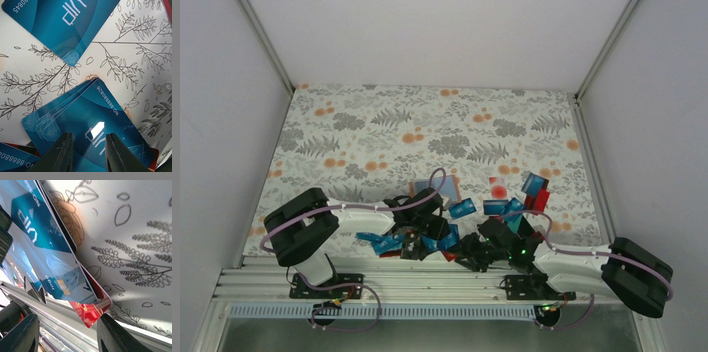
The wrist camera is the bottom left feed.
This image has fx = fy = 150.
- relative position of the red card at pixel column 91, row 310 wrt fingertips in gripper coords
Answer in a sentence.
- I can touch the red card at pixel column 91, row 310 with my fingertips by moving 0.5 inches right, 0.3 inches up and 0.0 inches forward.
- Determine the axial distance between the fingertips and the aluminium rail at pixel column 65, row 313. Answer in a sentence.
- The along-axis distance from the fingertips to the aluminium rail at pixel column 65, row 313 works out to 2.9 inches.
